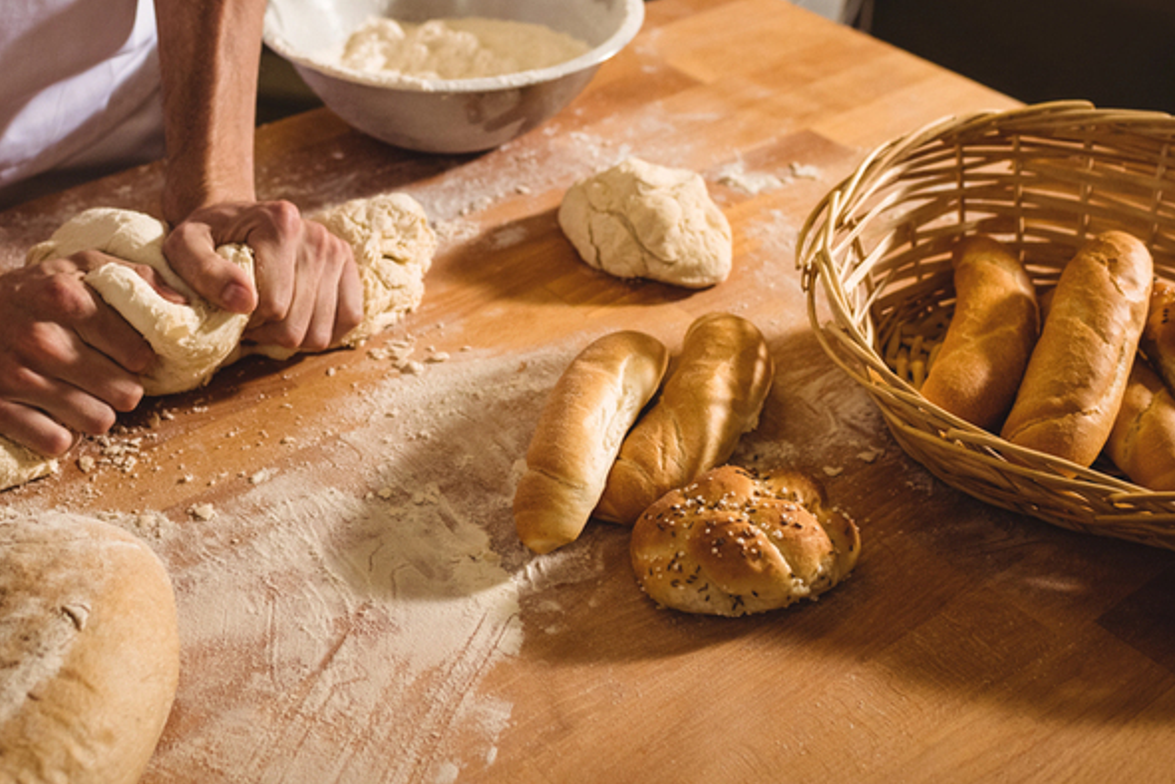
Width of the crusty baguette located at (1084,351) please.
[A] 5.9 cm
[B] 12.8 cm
[A]
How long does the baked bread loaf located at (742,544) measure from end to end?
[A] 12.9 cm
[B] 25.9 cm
[A]
